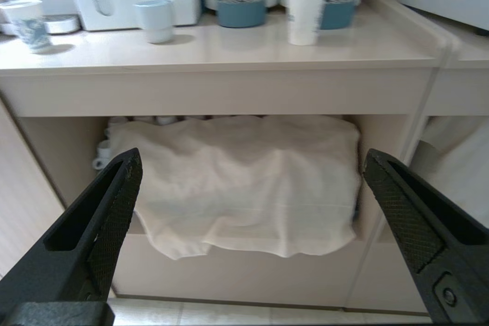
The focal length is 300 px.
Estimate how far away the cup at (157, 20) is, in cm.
60.8
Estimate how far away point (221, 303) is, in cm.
108.6
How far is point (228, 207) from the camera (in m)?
0.851
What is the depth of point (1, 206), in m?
0.817
